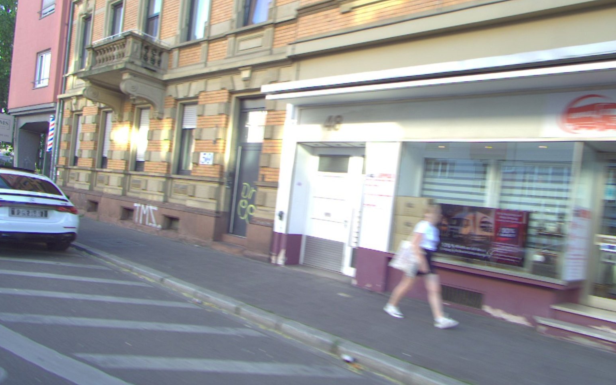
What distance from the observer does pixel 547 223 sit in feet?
19.9

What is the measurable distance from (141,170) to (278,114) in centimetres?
642

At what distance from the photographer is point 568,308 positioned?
528 centimetres

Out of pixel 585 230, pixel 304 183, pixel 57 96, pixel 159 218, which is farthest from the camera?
pixel 57 96

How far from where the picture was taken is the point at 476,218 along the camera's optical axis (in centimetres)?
624

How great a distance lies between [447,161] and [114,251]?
695cm

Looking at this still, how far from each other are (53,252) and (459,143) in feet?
26.2

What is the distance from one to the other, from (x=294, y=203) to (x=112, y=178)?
8.12 meters

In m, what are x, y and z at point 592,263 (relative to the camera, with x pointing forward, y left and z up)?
(5.57, -4.22, -1.01)

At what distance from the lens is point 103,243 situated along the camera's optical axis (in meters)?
9.40

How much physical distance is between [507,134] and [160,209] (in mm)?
9297

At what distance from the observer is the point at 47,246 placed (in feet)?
28.5

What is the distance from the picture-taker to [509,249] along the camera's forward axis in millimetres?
5842

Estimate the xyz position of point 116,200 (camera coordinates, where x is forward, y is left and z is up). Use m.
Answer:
(13.24, 6.18, -0.27)

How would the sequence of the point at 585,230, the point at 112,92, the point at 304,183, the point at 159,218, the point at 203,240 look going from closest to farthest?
the point at 585,230, the point at 304,183, the point at 203,240, the point at 159,218, the point at 112,92

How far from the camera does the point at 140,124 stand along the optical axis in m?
13.3

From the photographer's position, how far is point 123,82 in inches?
446

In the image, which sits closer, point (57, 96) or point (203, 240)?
point (203, 240)

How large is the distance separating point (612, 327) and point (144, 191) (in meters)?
11.8

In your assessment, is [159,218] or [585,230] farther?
[159,218]

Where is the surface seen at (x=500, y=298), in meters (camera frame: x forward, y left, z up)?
(5.68, -2.88, -1.53)

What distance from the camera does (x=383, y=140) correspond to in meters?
7.05

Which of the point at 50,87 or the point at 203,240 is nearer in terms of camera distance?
the point at 203,240
